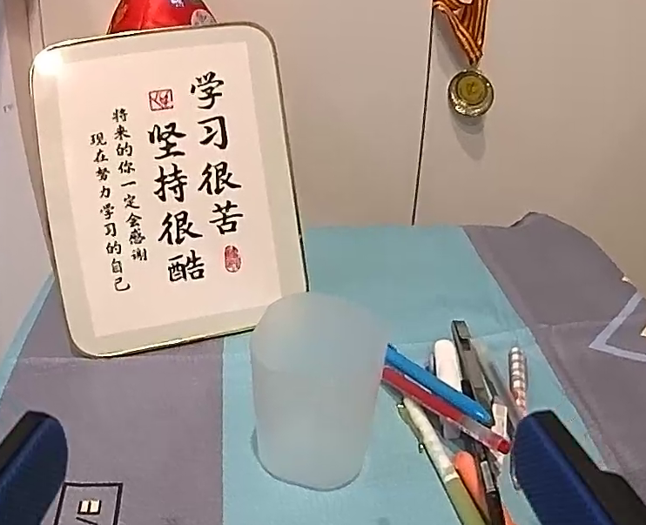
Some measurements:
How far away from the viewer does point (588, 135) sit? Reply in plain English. In this image, the depth of point (588, 135) is roughly 0.726 m.
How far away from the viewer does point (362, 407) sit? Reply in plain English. In this image, the depth of point (362, 407) is roughly 0.273 m.
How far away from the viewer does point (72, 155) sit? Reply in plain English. In this image, the depth of point (72, 155) is roughly 0.356 m.
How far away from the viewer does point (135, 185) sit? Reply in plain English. In this image, the depth of point (135, 185) is roughly 0.375 m.
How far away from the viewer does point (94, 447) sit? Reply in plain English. In this image, the depth of point (94, 447) is roughly 0.310 m.
